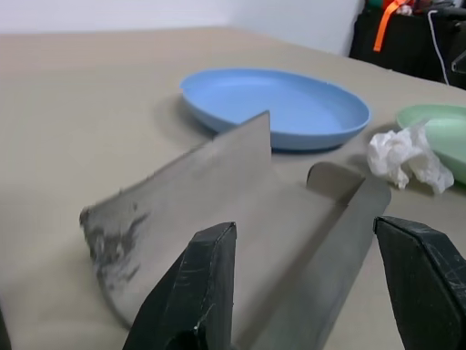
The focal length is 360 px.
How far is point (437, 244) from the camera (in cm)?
7.8
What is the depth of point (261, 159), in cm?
24.3
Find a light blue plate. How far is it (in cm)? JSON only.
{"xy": [316, 115], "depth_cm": 38.5}
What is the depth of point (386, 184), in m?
0.252
